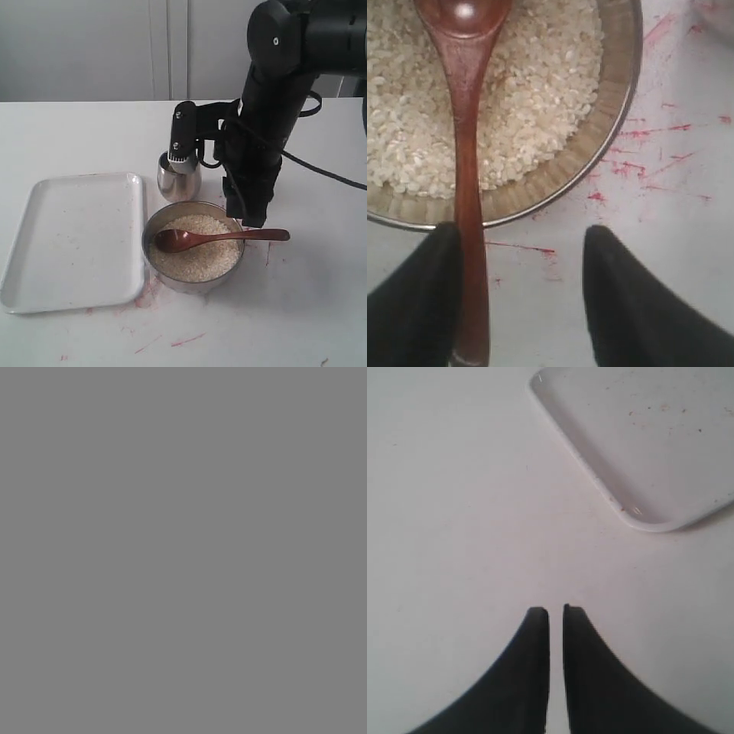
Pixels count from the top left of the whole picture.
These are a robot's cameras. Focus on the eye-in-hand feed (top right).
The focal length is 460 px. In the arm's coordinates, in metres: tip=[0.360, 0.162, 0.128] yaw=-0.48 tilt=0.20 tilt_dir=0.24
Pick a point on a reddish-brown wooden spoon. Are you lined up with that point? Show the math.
Reddish-brown wooden spoon: at (467, 138)
Spot straight below the gripper: (493, 189)
Error right in the picture ≈ -0.012 m
Error up in the picture ≈ 0.024 m
Picture right, in the arm's axes = (cos(yaw), sin(yaw)) = (cos(-0.48), sin(-0.48)) = (0.887, -0.462)
Picture up, in the arm's axes = (-sin(yaw), cos(yaw)) = (0.462, 0.887)
Move = error right · picture right + error up · picture up = -0.012 · (0.887, -0.462) + 0.024 · (0.462, 0.887) = (0.000, 0.027) m
Goal = tip + move = (0.360, 0.162) + (0.000, 0.027) = (0.360, 0.189) m
Distance to move = √(0.000² + 0.027²) = 0.027 m
Lined up (within 0.02 m)? 0.027 ≥ 0.02, so no
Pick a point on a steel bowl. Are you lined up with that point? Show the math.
Steel bowl: at (596, 130)
Spot straight below the gripper: (493, 189)
Error right in the picture ≈ 0.040 m
Error up in the picture ≈ 0.027 m
Picture right, in the arm's axes = (cos(yaw), sin(yaw)) = (cos(-0.48), sin(-0.48)) = (0.887, -0.462)
Picture up, in the arm's axes = (-sin(yaw), cos(yaw)) = (0.462, 0.887)
Move = error right · picture right + error up · picture up = 0.040 · (0.887, -0.462) + 0.027 · (0.462, 0.887) = (0.048, 0.005) m
Goal = tip + move = (0.360, 0.162) + (0.048, 0.005) = (0.408, 0.167) m
Distance to move = √(0.048² + 0.005²) = 0.048 m
Lined up (within 0.02 m)? 0.048 ≥ 0.02, so no
